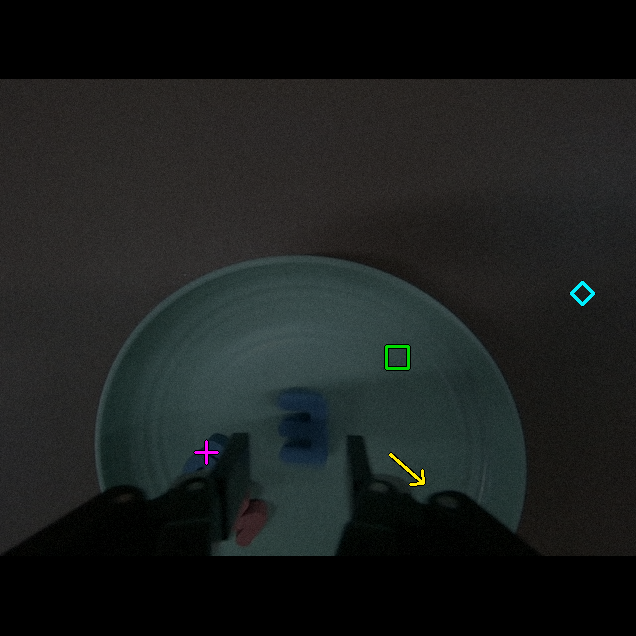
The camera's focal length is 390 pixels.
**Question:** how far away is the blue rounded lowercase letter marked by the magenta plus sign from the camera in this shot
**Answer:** Approximately 199 mm.

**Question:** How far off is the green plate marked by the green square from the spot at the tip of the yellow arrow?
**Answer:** That's roughly 67 mm.

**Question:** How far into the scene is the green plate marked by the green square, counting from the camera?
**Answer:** Looks like 184 mm.

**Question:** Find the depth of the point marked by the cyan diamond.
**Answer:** I'd estimate 177 mm.

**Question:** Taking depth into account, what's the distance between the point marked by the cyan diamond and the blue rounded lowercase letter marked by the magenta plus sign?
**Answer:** About 199 mm apart.

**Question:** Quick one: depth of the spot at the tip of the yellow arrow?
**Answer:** That's 193 mm.

